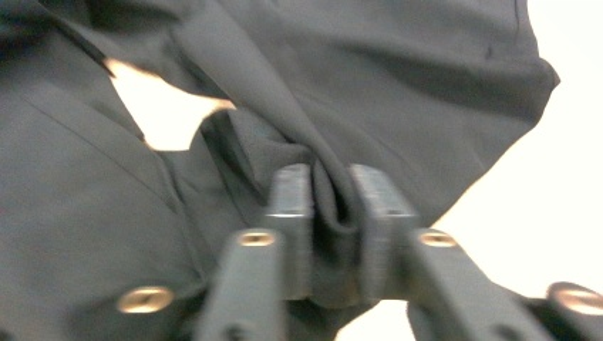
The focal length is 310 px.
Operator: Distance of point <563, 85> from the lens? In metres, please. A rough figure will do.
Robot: It's 0.22 m away.
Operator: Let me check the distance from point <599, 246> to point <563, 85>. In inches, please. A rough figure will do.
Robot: My estimate is 5 in.
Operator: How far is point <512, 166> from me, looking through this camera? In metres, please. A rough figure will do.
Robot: Roughly 0.18 m.
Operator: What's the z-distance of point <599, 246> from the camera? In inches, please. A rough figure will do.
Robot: About 6 in from the camera.
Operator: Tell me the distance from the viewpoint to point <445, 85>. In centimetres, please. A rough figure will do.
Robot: The depth is 19 cm.
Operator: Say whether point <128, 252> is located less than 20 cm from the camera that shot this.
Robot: yep
